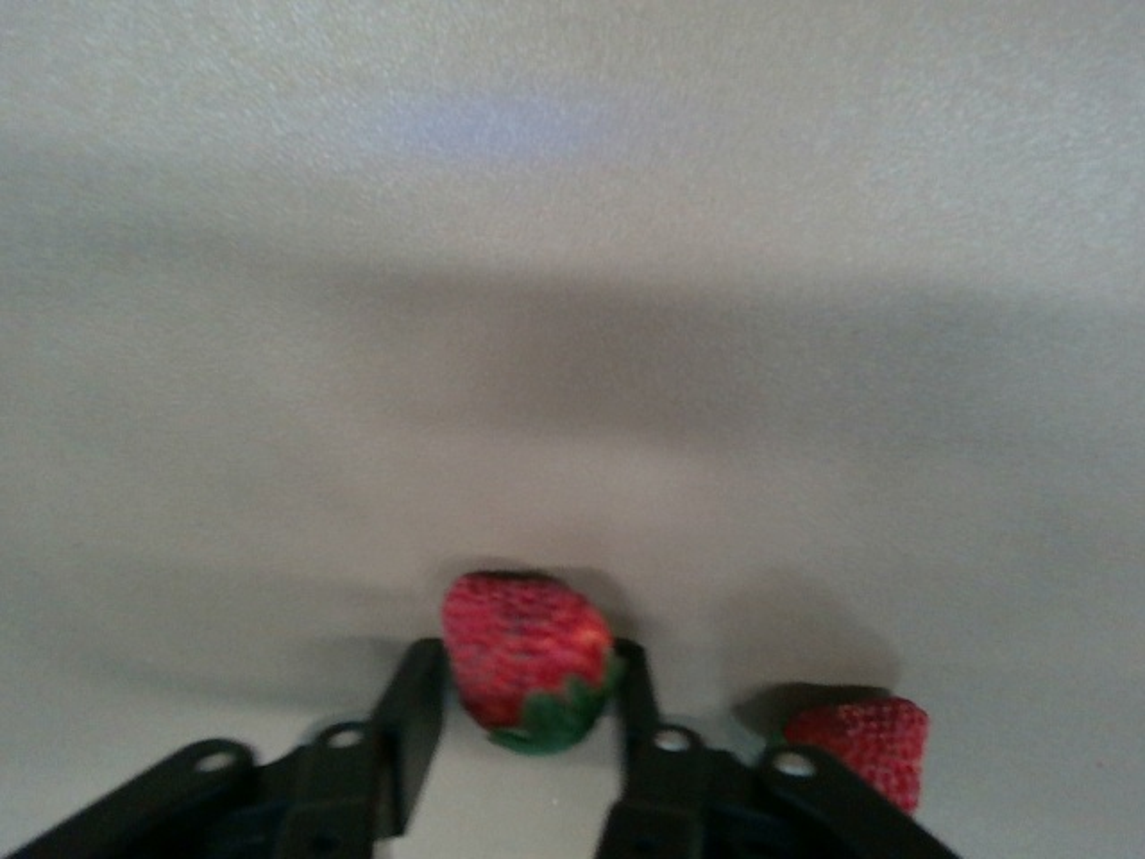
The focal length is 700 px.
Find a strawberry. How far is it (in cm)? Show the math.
Pixel: (523, 659)
Endpoints: (509, 574), (561, 751)
Size in the image = sqrt((561 - 509)^2 + (751 - 574)^2) = 184 px
Actual size: about 3.6 cm
Distance from the camera = focal length * actual size / size in the image = 700 * 3.6 / 184 = 13.7 cm
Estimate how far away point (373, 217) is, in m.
0.12
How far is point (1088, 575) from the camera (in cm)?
14.9
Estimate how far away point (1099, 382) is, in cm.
13.5
